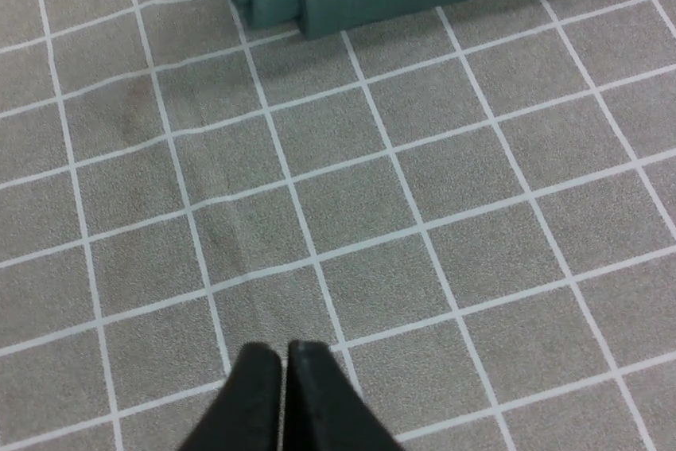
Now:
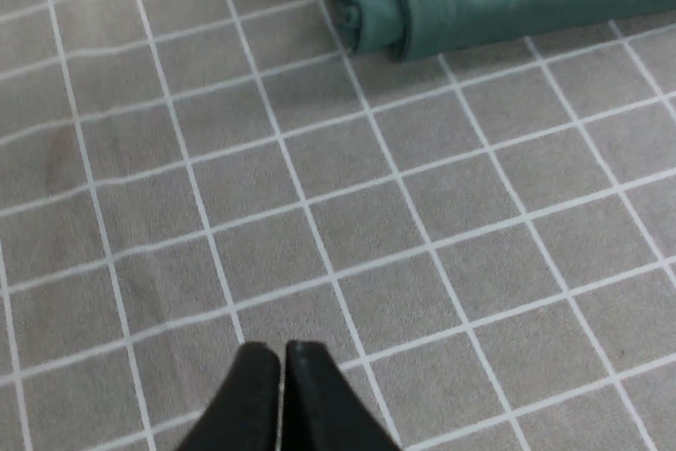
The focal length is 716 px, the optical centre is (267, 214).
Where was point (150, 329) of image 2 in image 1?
[231, 280]
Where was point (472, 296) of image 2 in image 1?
[571, 245]
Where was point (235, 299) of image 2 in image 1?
[319, 250]
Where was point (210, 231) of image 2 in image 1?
[291, 180]
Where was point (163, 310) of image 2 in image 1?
[244, 260]
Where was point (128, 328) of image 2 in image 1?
[208, 278]
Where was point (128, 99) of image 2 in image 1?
[203, 48]
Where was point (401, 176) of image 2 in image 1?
[491, 122]
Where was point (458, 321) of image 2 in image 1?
[556, 272]
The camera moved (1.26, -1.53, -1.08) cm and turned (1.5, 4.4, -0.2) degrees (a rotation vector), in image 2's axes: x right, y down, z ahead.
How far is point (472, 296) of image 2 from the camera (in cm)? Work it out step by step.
Match in image 1: (571, 245)
Lens distortion: small
Without the rotation = (571, 245) rotated by (-1.5, -4.4, 0.2) degrees = (508, 264)
Parallax in x = 508 - 472 = 36 px
Pixels from centre = 508 - 267 = 241 px
Depth = (focal length * move right - pixels from centre * move ahead) / parallax = (716 * 1.26 - 241 * (-1.08)) / 36 = (902.16 - (-260.28)) / 36 = 1162.44 / 36 = 32.3 cm
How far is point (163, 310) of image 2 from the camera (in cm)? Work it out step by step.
Match in image 1: (244, 260)
Lens distortion: small
Without the rotation = (244, 260) rotated by (-1.5, -4.4, 0.2) degrees = (188, 279)
Parallax in y = 279 - 310 = -31 px
Pixels from centre = 279 - 214 = 65 px
Depth = (focal length * move down - pixels from centre * move ahead) / parallax = (716 * (-1.53) - 65 * (-1.08)) / (-31) = (-1095.48 - (-70.2)) / (-31) = -1025.28 / (-31) = 33.1 cm
